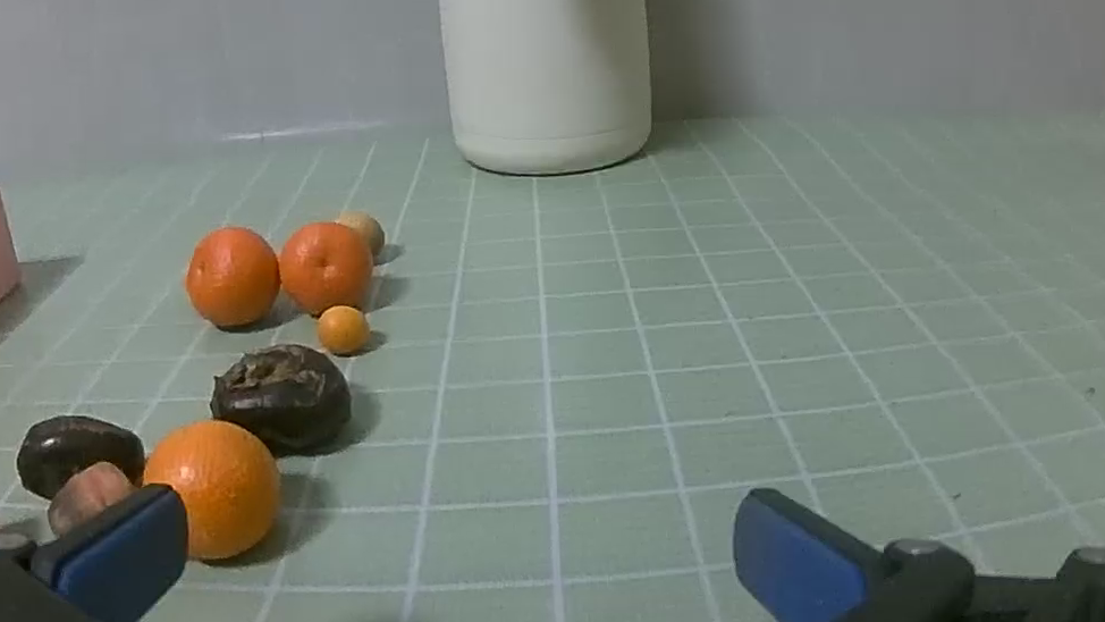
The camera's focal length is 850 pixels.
**Question:** With y measured upward from the image's bottom edge, is the y of the dark wrinkled fruit at pixel (292, 396) less than the y of the small orange fruit at pixel (229, 278)?
1) no 2) yes
**Answer:** 2

**Question:** Which direction, left or right, would a camera pan that heads away from the dark wrinkled fruit at pixel (292, 396)?
1) left 2) right
**Answer:** 2

**Question:** Is the pixel column number of the small orange fruit at pixel (229, 278) higher than that of the image's centre column?
1) no 2) yes
**Answer:** 1

